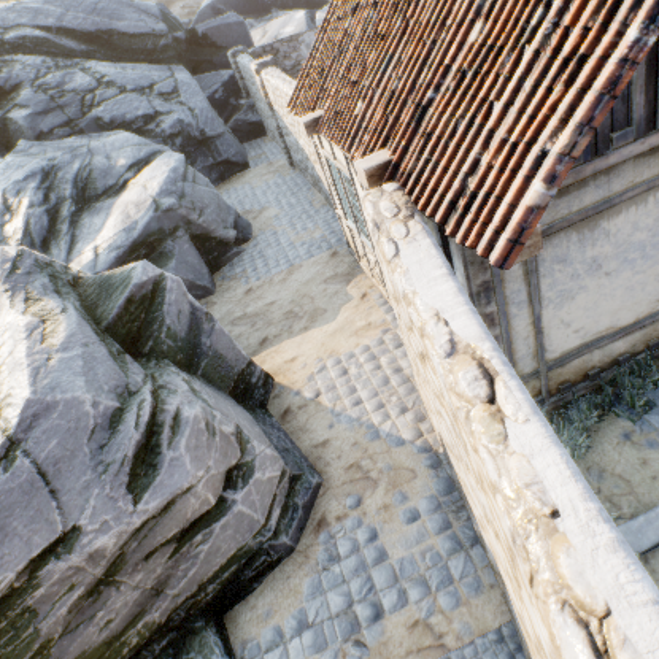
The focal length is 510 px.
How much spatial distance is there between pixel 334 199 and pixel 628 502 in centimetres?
712

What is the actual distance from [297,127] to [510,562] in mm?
11827

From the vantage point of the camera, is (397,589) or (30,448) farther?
(397,589)

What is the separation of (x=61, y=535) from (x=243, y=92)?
19774mm

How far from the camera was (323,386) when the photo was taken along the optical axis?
782 centimetres

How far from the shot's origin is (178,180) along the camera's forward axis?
1176 cm

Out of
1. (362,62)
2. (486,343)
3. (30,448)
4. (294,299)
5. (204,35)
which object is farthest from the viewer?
(204,35)

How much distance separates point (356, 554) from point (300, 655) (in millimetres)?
1050

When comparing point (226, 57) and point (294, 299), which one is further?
point (226, 57)

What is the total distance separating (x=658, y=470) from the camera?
519cm

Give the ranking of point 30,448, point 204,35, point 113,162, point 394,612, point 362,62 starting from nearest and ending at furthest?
point 30,448, point 394,612, point 362,62, point 113,162, point 204,35

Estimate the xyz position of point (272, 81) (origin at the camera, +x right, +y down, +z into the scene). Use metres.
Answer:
(-1.49, -6.58, 13.20)

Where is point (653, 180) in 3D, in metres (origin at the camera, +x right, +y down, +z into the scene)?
(3.18, -1.47, 4.79)

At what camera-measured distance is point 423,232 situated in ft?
14.4

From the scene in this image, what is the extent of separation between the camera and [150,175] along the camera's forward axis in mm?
12154

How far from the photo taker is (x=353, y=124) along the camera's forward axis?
22.3 feet

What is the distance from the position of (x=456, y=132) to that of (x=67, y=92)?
54.1 feet

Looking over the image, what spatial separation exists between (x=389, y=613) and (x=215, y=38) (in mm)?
22376

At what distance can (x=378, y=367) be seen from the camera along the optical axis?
25.4ft

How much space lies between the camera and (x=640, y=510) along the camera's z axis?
4.96 metres

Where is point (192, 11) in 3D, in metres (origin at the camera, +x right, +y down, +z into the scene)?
(-12.06, -28.31, 44.27)

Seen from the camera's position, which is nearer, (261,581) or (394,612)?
(394,612)

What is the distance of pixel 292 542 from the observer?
5.85 metres
